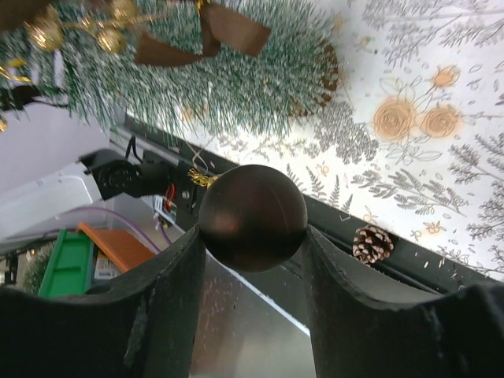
If this image were projected onto a thin translucent screen, which side of the dark brown bauble at (253, 212) would the gold glitter bauble at (111, 38) seem to be on, right or left, to someone standing beside the projector?
1: right
2: left
2

If a slot were cut just big enough for the dark brown bauble at (253, 212) to pass through lying flat, could the gold glitter bauble at (111, 38) also pass through it?
1: yes
2: no
1

If you convert top-origin pixel y to y-up coordinates using y' = height - y, which has the larger y', the gold glitter bauble at (111, 38) or the dark brown bauble at (253, 212)?
1: the gold glitter bauble
2: the dark brown bauble
1

If a lidar swept both from the same distance, which of the gold glitter bauble at (111, 38) or the dark brown bauble at (253, 212) would it hit with more beams?
1: the dark brown bauble
2: the gold glitter bauble
1

Relative to the gold glitter bauble at (111, 38), is steering to the right a move toward or away from it?
1: away from
2: toward
1

Zoomed in at the bottom of this image and scrolling up, which of the dark brown bauble at (253, 212) or the gold glitter bauble at (111, 38) comes into view first?
1: the dark brown bauble
2: the gold glitter bauble
1

